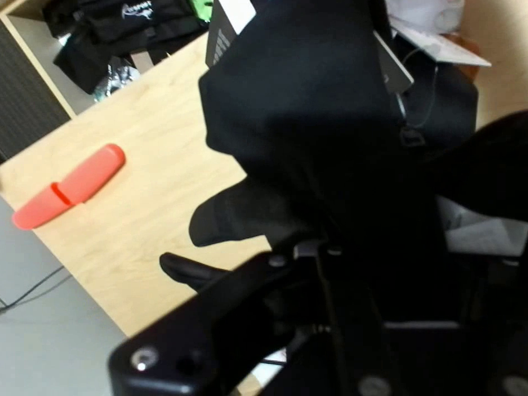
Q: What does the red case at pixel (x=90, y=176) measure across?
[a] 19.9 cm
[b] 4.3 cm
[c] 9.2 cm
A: [b]
